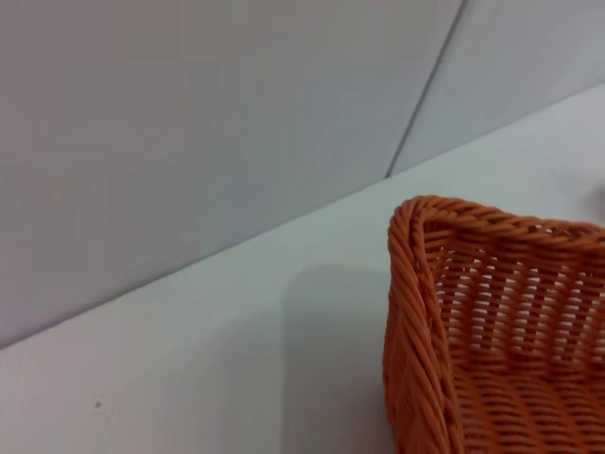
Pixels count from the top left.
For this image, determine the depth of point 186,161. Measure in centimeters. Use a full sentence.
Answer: Along the camera's viewing axis, point 186,161 is 27.0 centimeters out.
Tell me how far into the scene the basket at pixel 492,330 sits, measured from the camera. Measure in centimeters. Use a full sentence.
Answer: Along the camera's viewing axis, the basket at pixel 492,330 is 32.3 centimeters out.
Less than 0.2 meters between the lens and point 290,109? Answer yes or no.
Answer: no
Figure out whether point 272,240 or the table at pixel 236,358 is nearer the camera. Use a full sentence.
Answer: Of the table at pixel 236,358 and point 272,240, the one in front from the camera's view is the table at pixel 236,358.
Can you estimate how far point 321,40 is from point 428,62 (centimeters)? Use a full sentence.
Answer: Between point 428,62 and point 321,40, the distance is 11.1 centimeters.
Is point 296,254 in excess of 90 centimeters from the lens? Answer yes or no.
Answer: no
